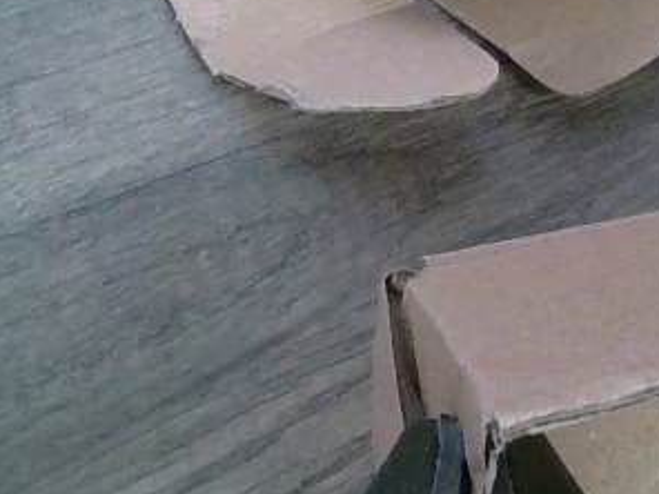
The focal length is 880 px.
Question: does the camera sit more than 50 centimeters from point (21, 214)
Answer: No.

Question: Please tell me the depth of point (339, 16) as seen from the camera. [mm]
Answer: Around 229 millimeters.

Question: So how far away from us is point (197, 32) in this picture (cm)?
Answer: Around 22.7 centimeters.

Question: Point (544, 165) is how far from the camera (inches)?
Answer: Around 8.6 inches.

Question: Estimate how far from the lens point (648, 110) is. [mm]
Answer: Around 222 millimeters.

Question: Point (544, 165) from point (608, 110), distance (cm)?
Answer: Around 2.5 centimeters.

